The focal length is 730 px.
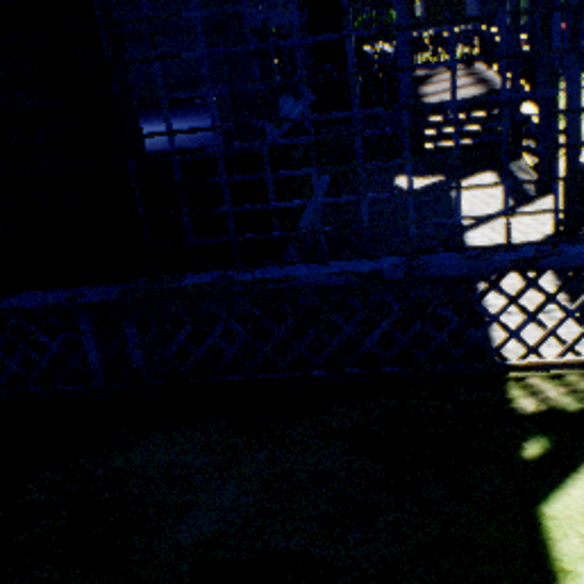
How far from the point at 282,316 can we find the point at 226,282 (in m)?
1.10

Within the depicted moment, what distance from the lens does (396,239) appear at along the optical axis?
33.3ft

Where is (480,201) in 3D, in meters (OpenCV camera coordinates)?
(3.03, -1.43, 11.55)

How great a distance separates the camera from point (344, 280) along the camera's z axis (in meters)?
5.83

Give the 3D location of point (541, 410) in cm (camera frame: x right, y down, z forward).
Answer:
(193, 92, 549)

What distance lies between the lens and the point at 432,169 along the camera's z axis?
1384cm

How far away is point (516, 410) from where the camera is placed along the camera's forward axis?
18.2 ft

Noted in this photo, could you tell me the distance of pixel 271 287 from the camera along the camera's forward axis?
19.5 ft

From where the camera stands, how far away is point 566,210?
218 inches

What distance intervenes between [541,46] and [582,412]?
23.1 ft

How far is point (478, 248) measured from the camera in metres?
5.75

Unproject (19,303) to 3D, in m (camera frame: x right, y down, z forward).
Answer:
(-2.32, 0.11, 6.32)

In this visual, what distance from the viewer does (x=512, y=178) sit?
1272 centimetres

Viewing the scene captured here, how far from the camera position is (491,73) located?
2042 centimetres
